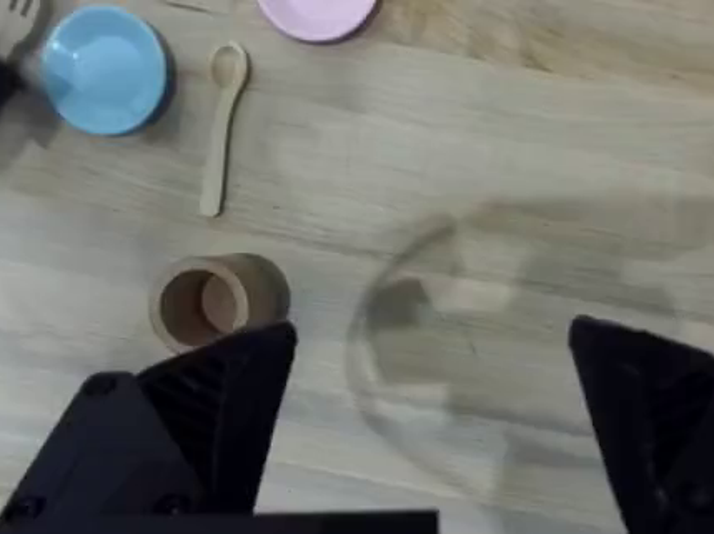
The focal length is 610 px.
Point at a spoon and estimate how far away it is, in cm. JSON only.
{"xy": [220, 125], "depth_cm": 38.8}
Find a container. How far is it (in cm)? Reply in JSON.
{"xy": [217, 301], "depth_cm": 37.9}
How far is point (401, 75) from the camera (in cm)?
38.3
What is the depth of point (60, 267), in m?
0.40
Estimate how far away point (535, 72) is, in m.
0.38
